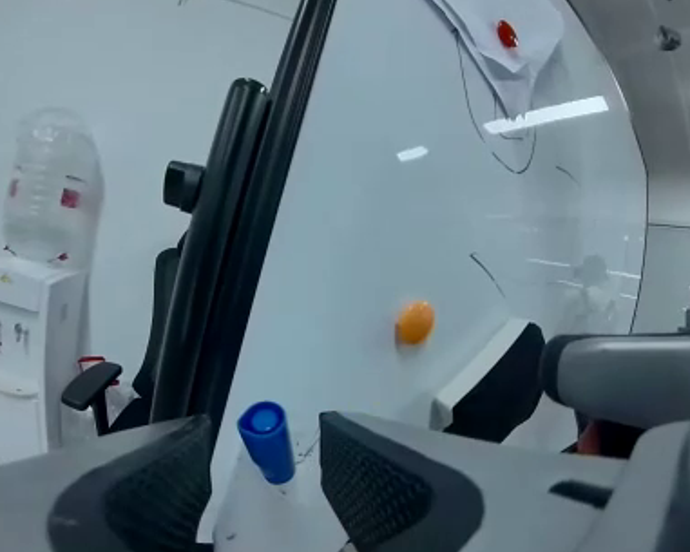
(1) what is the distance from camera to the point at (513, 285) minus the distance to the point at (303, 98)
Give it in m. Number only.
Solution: 0.118
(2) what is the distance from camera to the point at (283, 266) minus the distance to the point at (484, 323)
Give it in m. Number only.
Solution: -0.093
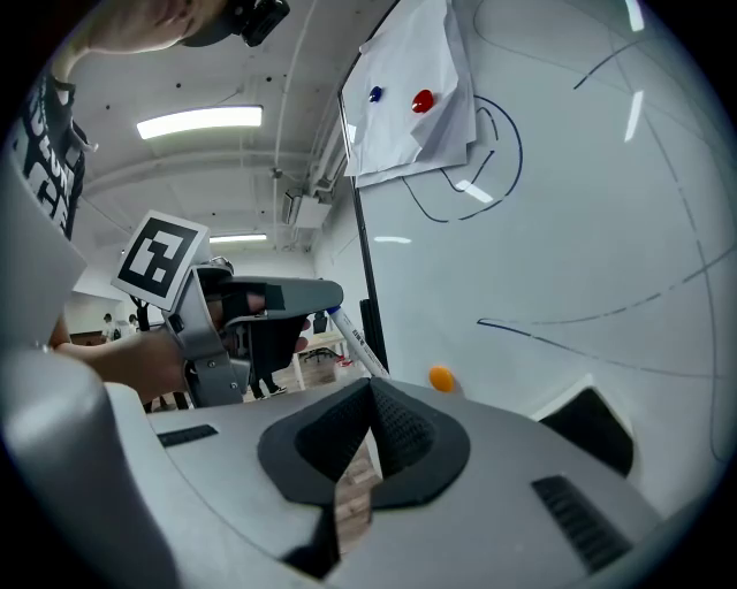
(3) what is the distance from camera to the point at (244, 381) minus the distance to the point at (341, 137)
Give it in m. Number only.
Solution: -1.301
